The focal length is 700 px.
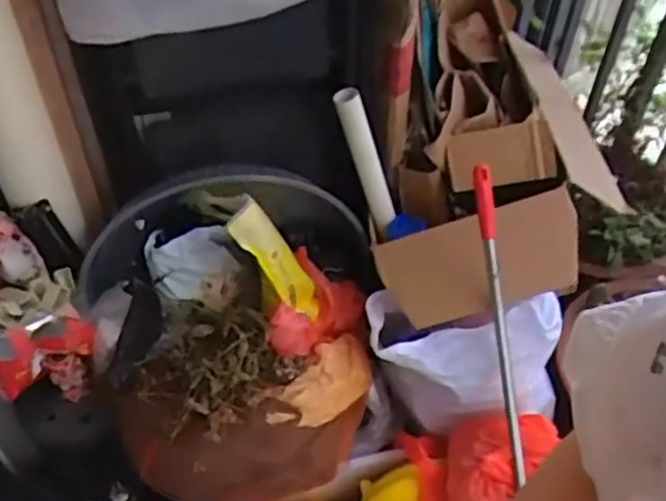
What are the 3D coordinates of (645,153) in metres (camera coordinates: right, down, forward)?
(0.722, -0.223, 1.606)

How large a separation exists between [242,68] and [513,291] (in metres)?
0.613

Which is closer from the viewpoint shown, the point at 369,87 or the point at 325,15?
the point at 325,15

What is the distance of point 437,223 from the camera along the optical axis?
1.131 meters

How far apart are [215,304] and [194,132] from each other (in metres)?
0.257

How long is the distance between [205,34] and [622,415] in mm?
689

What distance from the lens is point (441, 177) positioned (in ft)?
3.661

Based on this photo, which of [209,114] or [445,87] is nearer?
[209,114]

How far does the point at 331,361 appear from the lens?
1.080 m

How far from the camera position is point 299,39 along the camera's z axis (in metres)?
0.906

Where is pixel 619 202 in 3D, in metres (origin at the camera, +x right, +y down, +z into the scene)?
(0.477, -0.080, 1.156)

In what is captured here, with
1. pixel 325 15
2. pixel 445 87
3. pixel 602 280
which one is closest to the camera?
pixel 325 15

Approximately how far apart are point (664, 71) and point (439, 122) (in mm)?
722

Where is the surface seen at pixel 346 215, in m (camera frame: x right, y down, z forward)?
(0.021, -0.054, 1.093)

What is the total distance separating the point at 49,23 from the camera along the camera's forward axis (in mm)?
877

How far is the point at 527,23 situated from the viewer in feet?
4.879

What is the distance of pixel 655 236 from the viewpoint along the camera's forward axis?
4.630ft

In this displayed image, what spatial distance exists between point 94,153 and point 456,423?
71.3cm

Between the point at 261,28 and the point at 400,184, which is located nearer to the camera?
the point at 261,28

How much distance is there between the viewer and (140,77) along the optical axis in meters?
0.929

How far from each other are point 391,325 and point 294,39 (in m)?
0.473

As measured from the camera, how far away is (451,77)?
113.0cm

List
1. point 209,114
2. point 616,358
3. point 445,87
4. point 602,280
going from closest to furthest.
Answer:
point 616,358 → point 209,114 → point 445,87 → point 602,280
